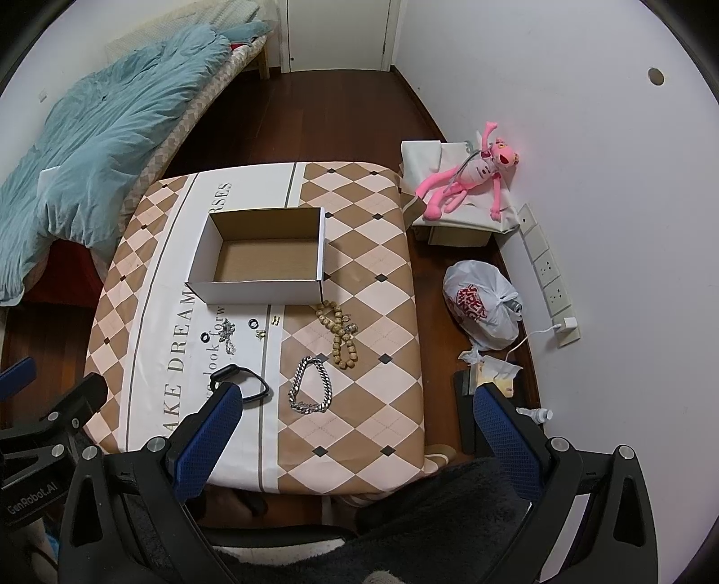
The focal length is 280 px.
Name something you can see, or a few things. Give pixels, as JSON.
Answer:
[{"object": "silver chain", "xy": [311, 385]}, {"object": "bead bracelet", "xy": [340, 331]}]

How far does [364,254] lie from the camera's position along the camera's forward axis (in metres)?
0.424

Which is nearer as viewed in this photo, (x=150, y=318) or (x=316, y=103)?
(x=150, y=318)

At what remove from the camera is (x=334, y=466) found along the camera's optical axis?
0.300 meters

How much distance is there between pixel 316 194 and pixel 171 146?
1.884ft

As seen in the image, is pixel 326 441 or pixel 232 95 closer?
pixel 326 441

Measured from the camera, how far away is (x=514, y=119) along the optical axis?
65.0 centimetres

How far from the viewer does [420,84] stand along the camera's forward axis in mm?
1331

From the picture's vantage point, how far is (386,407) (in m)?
0.335

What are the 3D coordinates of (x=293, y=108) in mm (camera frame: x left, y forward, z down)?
(400, 1397, -1242)

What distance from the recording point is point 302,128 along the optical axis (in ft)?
4.246

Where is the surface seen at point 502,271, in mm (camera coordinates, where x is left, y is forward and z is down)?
(-524, 899, -123)

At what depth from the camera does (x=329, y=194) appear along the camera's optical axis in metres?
0.475

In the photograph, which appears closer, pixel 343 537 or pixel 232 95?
pixel 343 537

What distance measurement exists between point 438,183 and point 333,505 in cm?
99.2

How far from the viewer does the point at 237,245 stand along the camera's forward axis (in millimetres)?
415

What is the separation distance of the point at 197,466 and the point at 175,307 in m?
0.382

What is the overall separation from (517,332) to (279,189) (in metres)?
0.784
